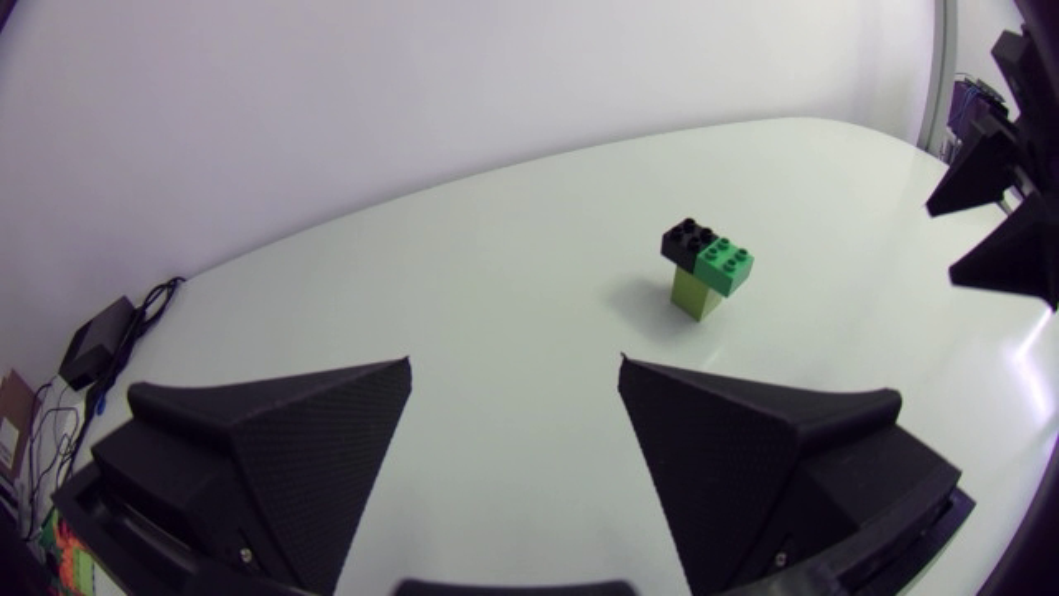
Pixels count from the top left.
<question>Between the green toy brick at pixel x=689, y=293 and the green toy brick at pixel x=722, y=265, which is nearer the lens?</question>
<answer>green toy brick at pixel x=722, y=265</answer>
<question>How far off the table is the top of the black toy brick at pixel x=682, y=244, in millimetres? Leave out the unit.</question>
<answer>60</answer>
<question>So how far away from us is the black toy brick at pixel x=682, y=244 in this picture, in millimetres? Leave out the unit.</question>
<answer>243</answer>
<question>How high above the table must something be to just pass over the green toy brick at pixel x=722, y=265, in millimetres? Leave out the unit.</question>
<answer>58</answer>
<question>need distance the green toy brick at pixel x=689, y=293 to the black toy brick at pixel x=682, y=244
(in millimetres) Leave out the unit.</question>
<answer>41</answer>
